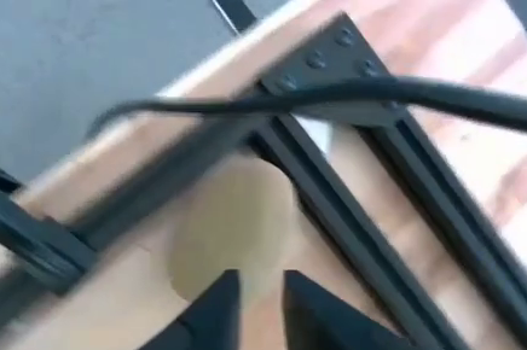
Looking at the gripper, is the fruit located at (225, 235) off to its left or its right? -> Left.
